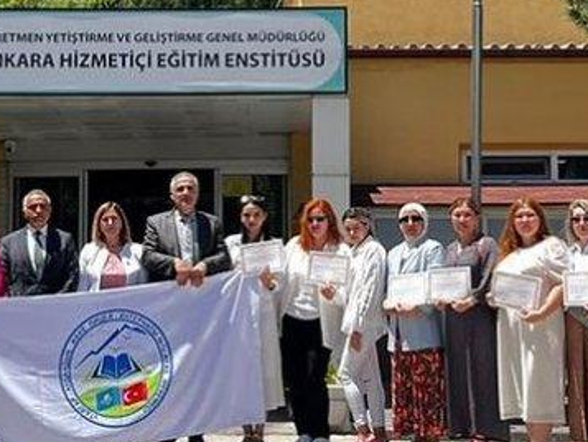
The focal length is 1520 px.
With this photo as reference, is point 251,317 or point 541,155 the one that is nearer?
point 251,317

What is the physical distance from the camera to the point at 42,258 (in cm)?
1057

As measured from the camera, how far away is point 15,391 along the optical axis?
399 inches

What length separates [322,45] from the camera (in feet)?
51.8

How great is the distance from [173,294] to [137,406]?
0.82 metres

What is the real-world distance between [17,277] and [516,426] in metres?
4.21

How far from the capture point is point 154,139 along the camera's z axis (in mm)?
20795

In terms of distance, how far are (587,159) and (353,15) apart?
4283mm

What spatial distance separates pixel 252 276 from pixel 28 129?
942cm

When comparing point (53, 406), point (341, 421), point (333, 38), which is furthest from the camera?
point (333, 38)

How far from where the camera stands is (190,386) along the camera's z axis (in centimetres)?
1045

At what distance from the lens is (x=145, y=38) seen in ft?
52.1

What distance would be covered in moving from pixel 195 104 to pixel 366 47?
11.4ft

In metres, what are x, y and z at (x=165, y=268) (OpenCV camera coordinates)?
(-0.91, 0.33, 10.73)

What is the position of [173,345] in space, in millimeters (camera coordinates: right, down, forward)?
(-829, 855, 10463)

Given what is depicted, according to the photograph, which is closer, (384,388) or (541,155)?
(384,388)

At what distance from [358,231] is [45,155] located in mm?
11376

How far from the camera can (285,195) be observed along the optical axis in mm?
20850

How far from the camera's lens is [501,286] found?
31.6ft

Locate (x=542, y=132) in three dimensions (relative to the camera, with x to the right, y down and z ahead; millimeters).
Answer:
(3022, -1074, 18638)

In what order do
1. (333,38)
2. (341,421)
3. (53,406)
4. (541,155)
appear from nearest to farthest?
(53,406) → (341,421) → (333,38) → (541,155)

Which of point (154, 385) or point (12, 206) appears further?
point (12, 206)

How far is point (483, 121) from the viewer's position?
18.6 m
